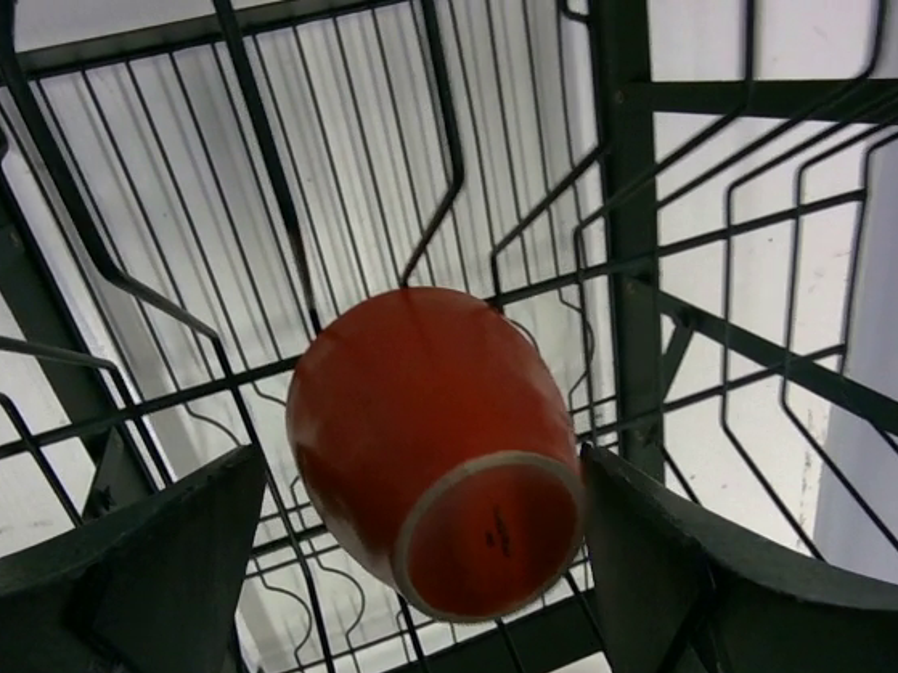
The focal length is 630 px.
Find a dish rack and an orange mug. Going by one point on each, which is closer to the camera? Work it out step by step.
Dish rack: at (183, 191), depth ≈ 27.9 cm
Orange mug: at (429, 426), depth ≈ 11.0 cm
Comparison: 11.0 < 27.9
Answer: orange mug
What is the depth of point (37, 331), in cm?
26.5
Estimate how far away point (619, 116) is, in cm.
30.3
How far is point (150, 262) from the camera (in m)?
0.288
